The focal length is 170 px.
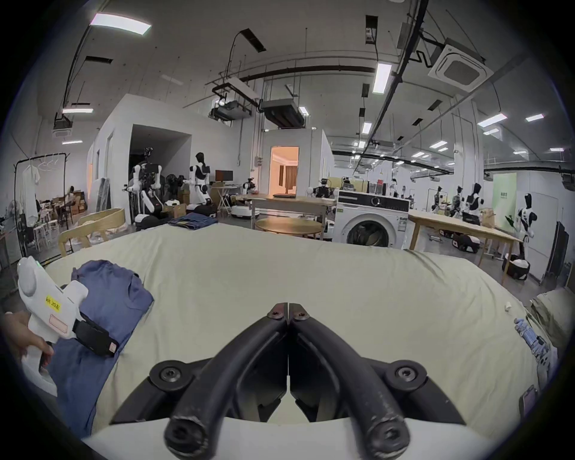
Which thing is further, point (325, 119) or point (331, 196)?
point (325, 119)

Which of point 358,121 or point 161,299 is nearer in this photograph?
point 161,299

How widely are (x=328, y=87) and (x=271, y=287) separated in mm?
7807

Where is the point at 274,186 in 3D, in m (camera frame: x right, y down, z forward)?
(-0.547, -1.832, 6.991)

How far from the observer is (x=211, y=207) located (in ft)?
11.708

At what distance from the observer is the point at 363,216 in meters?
1.217

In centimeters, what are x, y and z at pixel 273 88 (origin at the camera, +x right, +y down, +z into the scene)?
(-57.3, -582.9, 542.3)

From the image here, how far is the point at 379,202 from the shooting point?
1.153 m

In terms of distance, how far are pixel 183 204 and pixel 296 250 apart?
3.038 meters

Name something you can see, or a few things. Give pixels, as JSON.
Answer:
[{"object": "shirt", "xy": [105, 298]}]

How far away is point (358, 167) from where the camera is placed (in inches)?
289.64

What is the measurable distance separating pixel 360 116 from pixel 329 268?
945.8cm

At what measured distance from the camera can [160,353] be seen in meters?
0.189

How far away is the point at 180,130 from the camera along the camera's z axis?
3.604 meters

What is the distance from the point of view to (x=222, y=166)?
17.818 feet

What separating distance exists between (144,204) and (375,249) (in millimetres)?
3299

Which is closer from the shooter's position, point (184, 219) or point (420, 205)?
point (184, 219)

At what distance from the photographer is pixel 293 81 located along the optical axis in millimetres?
4934
